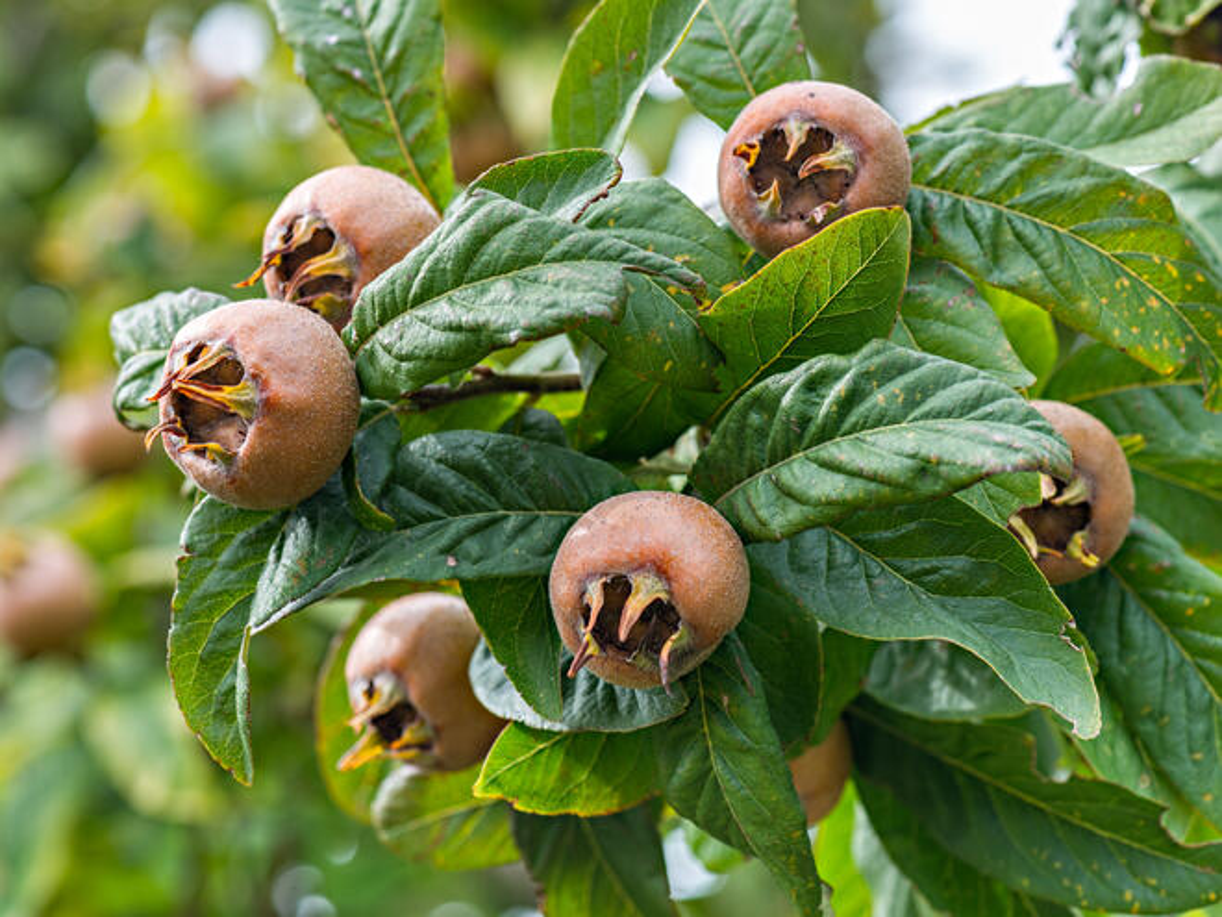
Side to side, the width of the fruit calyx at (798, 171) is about 22mm.
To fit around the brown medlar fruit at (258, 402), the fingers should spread 41mm.
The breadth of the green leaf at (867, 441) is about 28mm.
